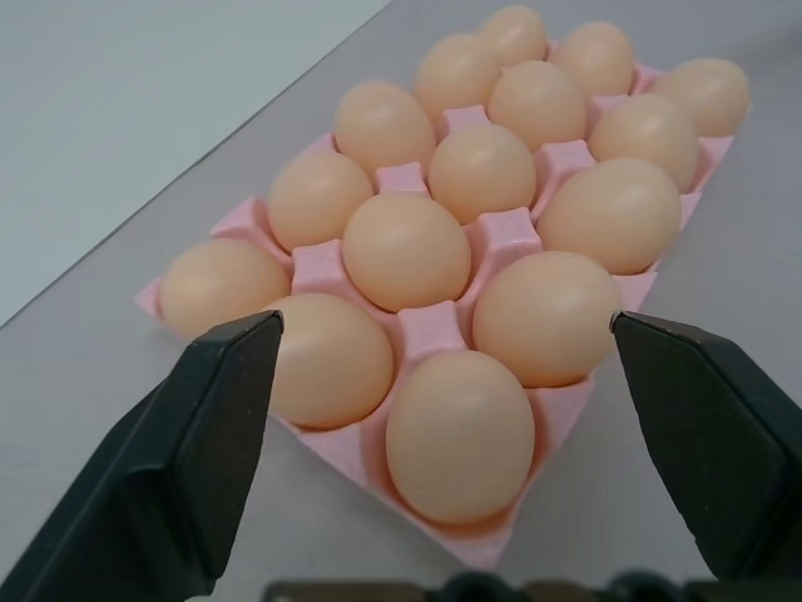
Give your best guess for how wide the egg at column 460, row 423 is. No need to be exact. Answer: 4 centimetres.
Tell me: the egg at column 460, row 423 or the pink carton, which is nearer the camera? Answer: The egg.
